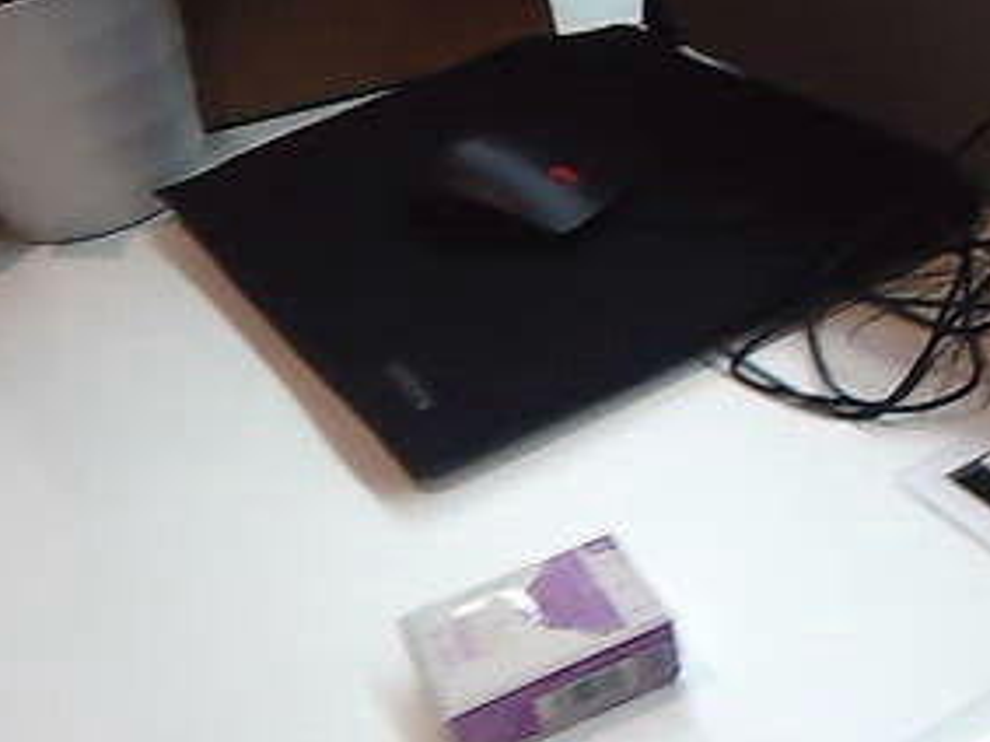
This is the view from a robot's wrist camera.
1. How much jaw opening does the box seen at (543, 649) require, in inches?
about 2.9 in
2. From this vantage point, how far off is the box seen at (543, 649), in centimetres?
about 47.3 cm
